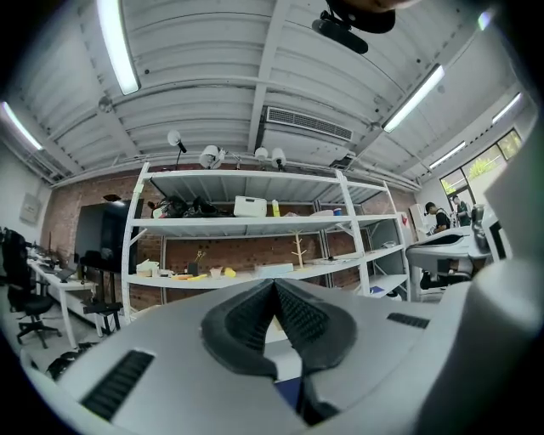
Seen from the camera, point (x=181, y=134) lies at a depth of 142 cm.
distance from point (x=238, y=237) to point (x=181, y=134) is roughly 169 cm
From the camera's viewpoint, the closer of point (x=236, y=165) and point (x=359, y=257) is point (x=359, y=257).
Point (x=258, y=245) lies at roughly 149 cm from the camera.
